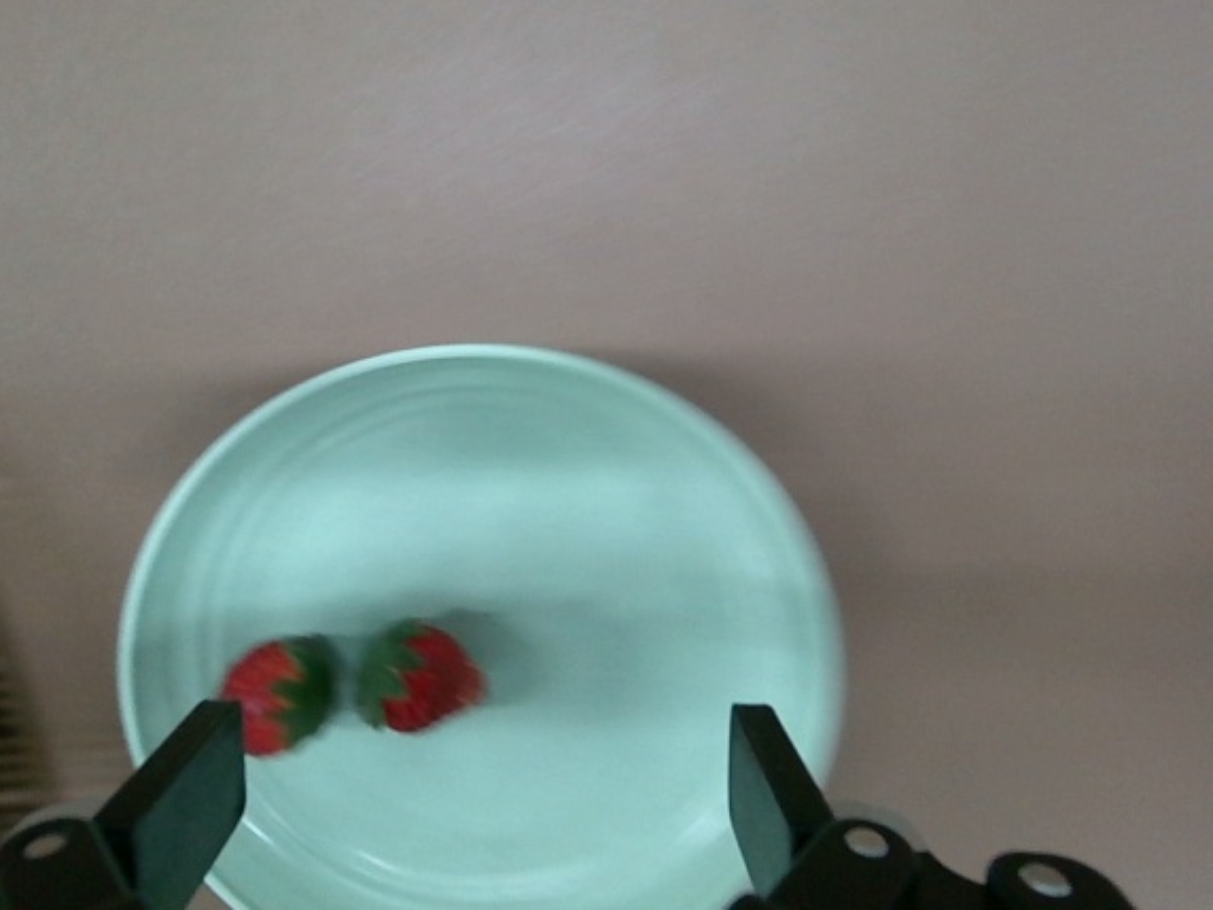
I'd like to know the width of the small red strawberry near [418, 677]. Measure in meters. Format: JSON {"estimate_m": 0.033}
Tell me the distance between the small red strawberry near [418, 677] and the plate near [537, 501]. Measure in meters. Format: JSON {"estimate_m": 0.060}
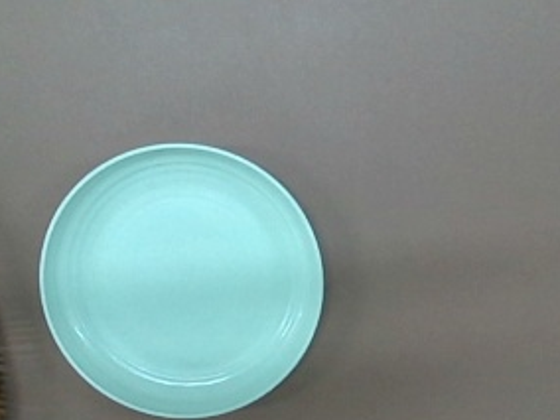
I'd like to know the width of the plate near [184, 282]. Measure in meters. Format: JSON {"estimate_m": 0.198}
